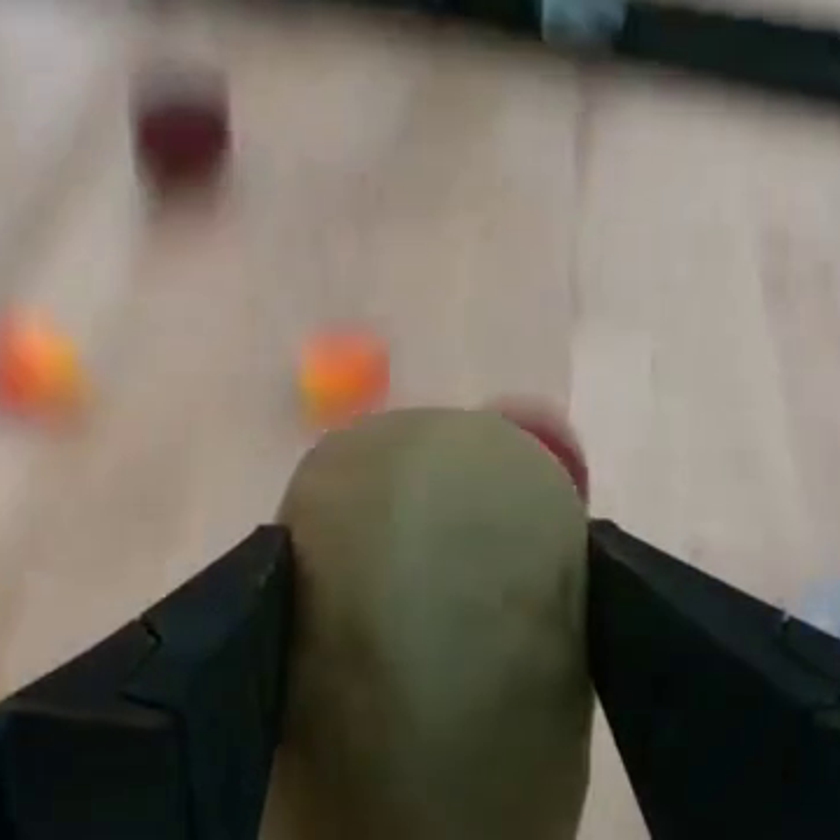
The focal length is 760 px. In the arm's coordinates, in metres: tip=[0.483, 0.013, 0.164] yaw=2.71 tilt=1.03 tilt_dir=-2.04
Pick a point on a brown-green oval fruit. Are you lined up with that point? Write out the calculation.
Brown-green oval fruit: pixel (432, 612)
Going straight down, the gripper lands at: (431, 554)
Gap right in the image ≈ -0.002 m
Gap up in the image ≈ -0.015 m
Image right, in the arm's axes = (cos(yaw), sin(yaw)) = (cos(2.71), sin(2.71)) = (-0.908, 0.418)
Image up, in the arm's axes = (-sin(yaw), cos(yaw)) = (-0.418, -0.908)
Move = gap right × image right + gap up × image up = -0.002 × (-0.908, 0.418) + (-0.015) × (-0.418, -0.908) = (0.008, 0.013) m
Goal = tip + move = (0.483, 0.013) + (0.008, 0.013) = (0.491, 0.026) m
Distance to move = √(0.008² + 0.013²) = 0.015 m
Lined up (within 0.02 m)? 0.015 < 0.02, so yes
